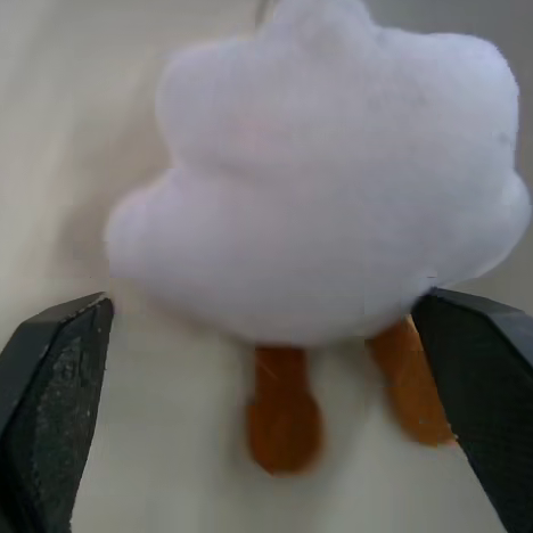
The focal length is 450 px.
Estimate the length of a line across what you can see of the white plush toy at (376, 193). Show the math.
Real size ≈ 8.1 cm
Endpoints: (156, 108), (513, 246)
Size in pixels = √((513 − 156)² + (246 − 108)²) = 383 px
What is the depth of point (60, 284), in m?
0.113
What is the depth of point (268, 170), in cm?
8.2
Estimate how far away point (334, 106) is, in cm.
7.9
